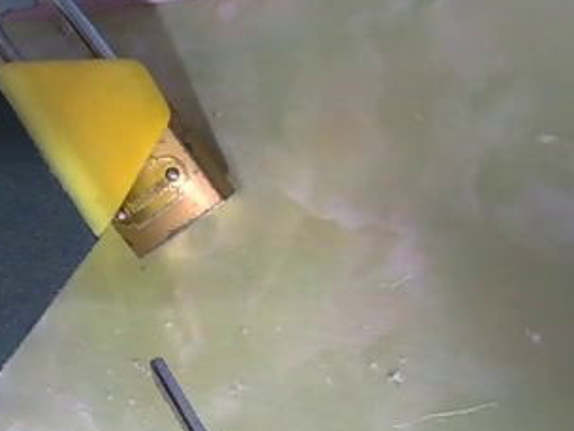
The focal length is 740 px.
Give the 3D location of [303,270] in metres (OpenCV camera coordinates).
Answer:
(0.004, 0.012, 0.163)

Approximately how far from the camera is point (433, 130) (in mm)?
148

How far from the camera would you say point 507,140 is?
139 mm

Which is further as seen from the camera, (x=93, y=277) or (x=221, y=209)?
(x=93, y=277)

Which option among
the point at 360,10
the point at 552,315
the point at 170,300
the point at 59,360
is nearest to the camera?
the point at 552,315

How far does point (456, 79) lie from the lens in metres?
0.146

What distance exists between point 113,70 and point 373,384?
82 millimetres

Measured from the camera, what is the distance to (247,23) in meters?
0.178

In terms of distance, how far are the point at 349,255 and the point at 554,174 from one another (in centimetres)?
4.4

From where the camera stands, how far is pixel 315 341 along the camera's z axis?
0.522ft

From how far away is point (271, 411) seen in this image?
16.4cm

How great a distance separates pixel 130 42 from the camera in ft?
0.663

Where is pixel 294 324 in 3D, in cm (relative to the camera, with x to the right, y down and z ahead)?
(0.2, 2.4, 16.3)

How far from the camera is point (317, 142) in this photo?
16.4 centimetres

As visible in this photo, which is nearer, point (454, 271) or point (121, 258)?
point (454, 271)

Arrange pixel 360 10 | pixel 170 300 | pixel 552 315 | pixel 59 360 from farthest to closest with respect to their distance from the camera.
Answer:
pixel 59 360
pixel 170 300
pixel 360 10
pixel 552 315

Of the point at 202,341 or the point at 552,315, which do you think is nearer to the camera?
the point at 552,315

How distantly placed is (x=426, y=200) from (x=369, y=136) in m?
0.019

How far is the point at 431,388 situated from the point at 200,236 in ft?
0.227

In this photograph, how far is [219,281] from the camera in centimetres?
17.7

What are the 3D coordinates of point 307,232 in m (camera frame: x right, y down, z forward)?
(0.004, 0.004, 0.163)

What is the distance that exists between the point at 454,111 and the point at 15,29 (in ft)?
0.504
